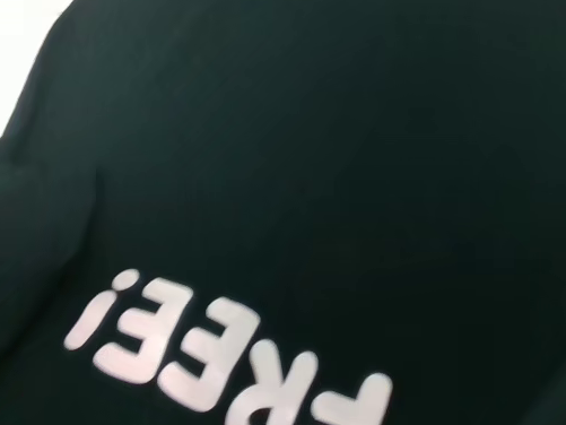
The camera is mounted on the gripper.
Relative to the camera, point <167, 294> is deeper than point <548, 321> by 7.2cm.
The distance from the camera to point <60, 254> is 39.6cm.
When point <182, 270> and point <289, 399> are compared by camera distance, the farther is point <182, 270>.
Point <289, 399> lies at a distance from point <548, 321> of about 11.8cm.
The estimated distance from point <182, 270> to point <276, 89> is 12.6cm.
